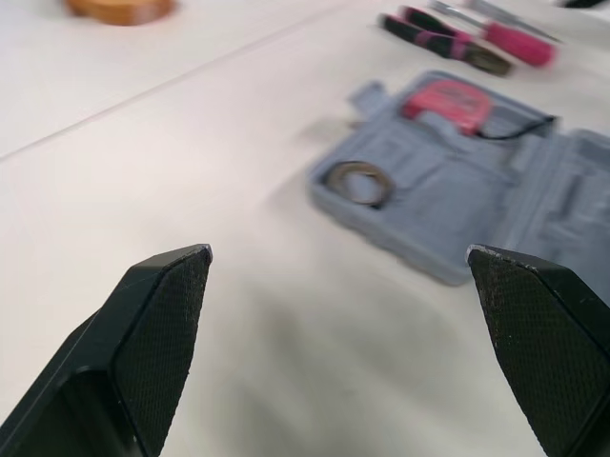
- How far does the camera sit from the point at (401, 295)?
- I'd estimate 20.6 centimeters.
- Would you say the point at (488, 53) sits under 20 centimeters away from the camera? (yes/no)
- no
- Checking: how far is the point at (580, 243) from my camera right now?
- The point at (580, 243) sits about 23.7 centimeters away.
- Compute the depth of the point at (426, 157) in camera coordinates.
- The point at (426, 157) sits about 27.8 centimeters away.
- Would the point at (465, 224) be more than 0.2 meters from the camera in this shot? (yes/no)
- yes
